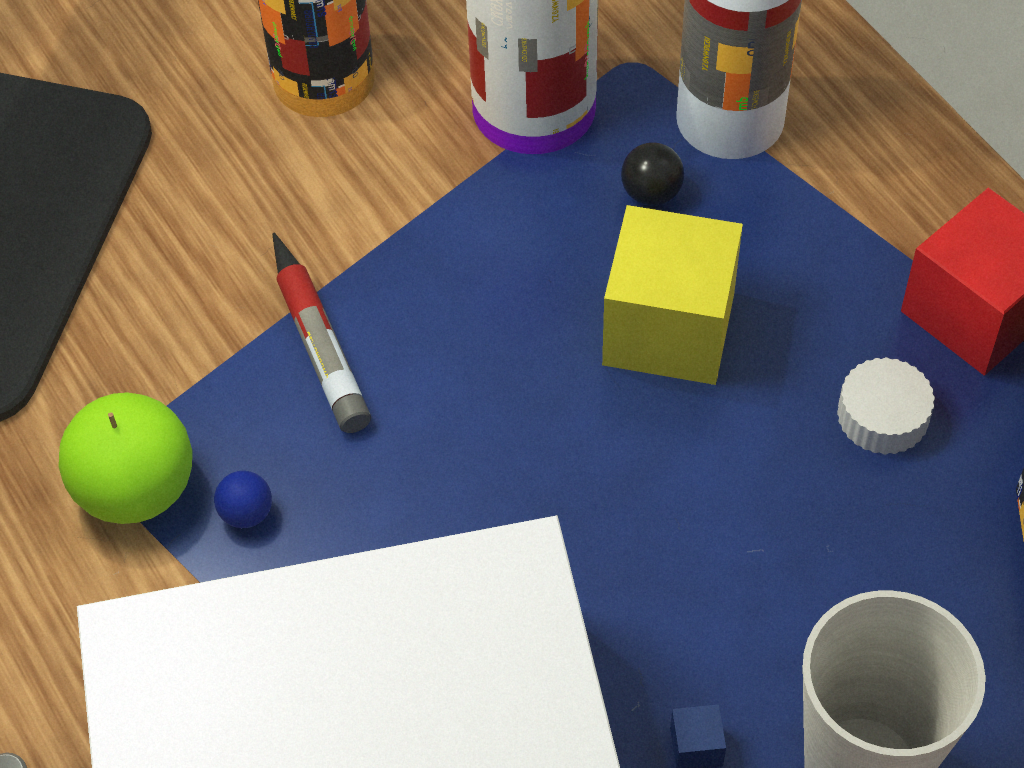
(1) I need to know if the marker at <320, 341> is closer than 2000 millimetres to the camera.
Solution: Yes
(2) I need to know if the surface at <675, 360> is closer than 700 millimetres to the camera.
Solution: No
(3) I need to know if the surface at <201, 501> is closer than 710 millimetres to the camera.
Solution: No
(4) I need to know if the cube at <972, 282> is closer than 660 millimetres to the camera.
Solution: No
(5) I need to know if the surface at <846, 365> is closer than 500 millimetres to the camera.
Solution: No
(6) I need to know if the surface at <206, 634> is closer than 1300 millimetres to the camera.
Solution: Yes
(7) Please tell me the depth of the surface at <436, 647> as seen from the camera. Measure in mm. Leave out the unit.
Solution: 852
